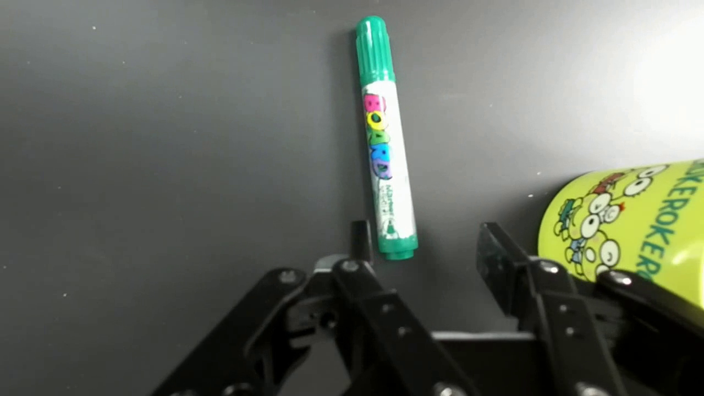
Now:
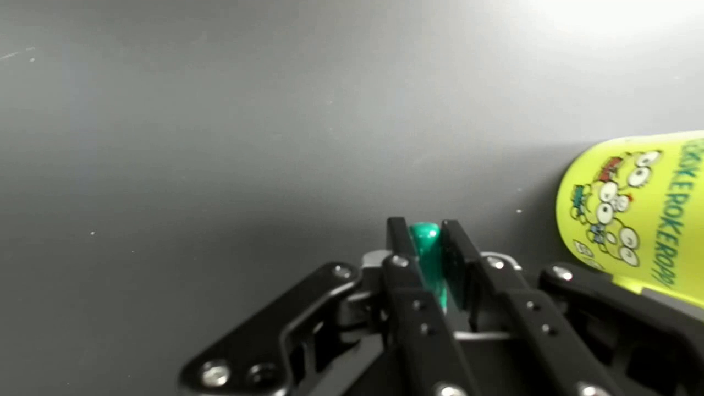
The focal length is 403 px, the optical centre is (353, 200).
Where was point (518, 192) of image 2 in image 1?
[505, 191]
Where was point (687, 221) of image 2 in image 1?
[679, 228]
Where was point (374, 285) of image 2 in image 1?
on the gripper
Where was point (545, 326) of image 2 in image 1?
on the gripper
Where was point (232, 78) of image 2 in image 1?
out of view
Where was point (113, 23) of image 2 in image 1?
out of view
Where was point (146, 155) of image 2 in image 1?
out of view
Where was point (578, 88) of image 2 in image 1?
[600, 110]
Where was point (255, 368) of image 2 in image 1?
on the gripper
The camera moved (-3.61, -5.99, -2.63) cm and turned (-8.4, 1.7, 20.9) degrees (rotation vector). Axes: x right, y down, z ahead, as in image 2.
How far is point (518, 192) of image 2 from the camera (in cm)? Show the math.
Match in image 1: (505, 191)
Lens distortion: small
Corrected for the turn = (505, 191) rotated by (8.4, -1.7, -20.9) degrees = (471, 80)
Disparity in y = 80 - 192 = -112 px
Pixels from centre = 80 - 200 = -120 px
Depth = (focal length * move down - pixels from centre * move ahead) / disparity = (403 * (-5.99) - (-120) * (-2.63)) / (-112) = (-2413.97 - 315.6) / (-112) = -2729.57 / (-112) = 24.4 cm
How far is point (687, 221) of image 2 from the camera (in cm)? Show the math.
Match in image 1: (679, 228)
Lens distortion: small
Corrected for the turn = (679, 228) rotated by (8.4, -1.7, -20.9) degrees = (645, 54)
Disparity in y = 54 - 221 = -167 px
Pixels from centre = 54 - 200 = -146 px
Depth = (focal length * move down - pixels from centre * move ahead) / disparity = (403 * (-5.99) - (-146) * (-2.63)) / (-167) = (-2413.97 - 383.98) / (-167) = -2797.95 / (-167) = 16.8 cm
